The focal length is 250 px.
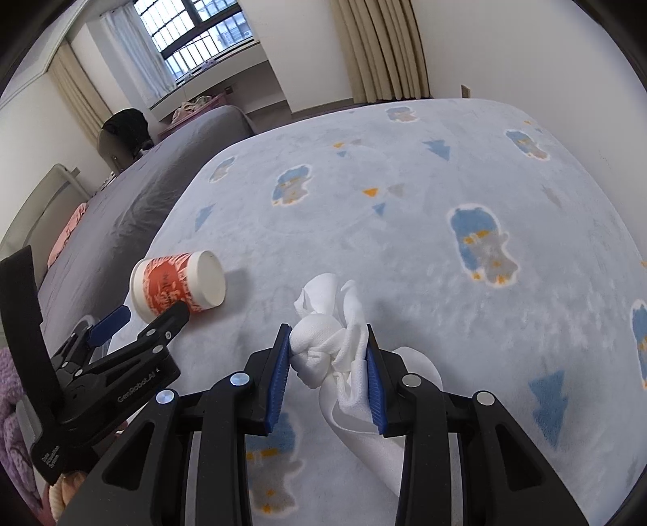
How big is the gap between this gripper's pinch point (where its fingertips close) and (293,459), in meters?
0.089

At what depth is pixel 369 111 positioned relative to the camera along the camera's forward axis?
386mm

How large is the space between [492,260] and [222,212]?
0.328m

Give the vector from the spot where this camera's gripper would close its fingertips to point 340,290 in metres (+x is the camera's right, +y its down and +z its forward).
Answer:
(0.007, -0.029, 0.003)

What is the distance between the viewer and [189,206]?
1.230 feet

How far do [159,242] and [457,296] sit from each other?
16.53 inches

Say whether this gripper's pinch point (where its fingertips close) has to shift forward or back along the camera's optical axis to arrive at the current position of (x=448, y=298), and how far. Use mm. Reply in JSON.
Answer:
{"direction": "forward", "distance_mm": 35}

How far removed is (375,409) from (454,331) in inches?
4.05

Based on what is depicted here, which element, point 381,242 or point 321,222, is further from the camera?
point 321,222

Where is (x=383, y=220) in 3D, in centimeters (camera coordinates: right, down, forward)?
(5.4, -5.2, 22.2)

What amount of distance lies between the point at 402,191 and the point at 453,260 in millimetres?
97

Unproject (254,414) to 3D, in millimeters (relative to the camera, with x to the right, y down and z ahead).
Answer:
(-21, 42, 64)

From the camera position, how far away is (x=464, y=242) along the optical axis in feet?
0.600

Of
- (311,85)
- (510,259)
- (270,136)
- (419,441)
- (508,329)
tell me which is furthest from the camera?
(311,85)

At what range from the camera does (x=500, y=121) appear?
0.889 ft

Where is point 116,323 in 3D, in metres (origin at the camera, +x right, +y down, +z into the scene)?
(-0.198, 0.045, 0.171)

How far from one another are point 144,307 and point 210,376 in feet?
0.300

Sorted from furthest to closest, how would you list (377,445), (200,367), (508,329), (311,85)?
(311,85) > (200,367) > (508,329) > (377,445)

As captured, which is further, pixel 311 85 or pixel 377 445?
pixel 311 85

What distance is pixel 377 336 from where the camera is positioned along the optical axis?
0.166 meters

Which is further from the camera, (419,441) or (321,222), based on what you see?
(321,222)

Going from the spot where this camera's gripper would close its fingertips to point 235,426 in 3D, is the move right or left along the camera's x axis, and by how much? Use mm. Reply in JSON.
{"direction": "left", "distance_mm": 26}

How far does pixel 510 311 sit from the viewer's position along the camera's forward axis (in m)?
0.141

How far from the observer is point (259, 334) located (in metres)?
0.196

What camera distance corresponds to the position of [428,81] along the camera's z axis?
1172 millimetres

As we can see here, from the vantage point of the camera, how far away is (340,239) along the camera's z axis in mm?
226

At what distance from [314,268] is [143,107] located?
2.840 metres
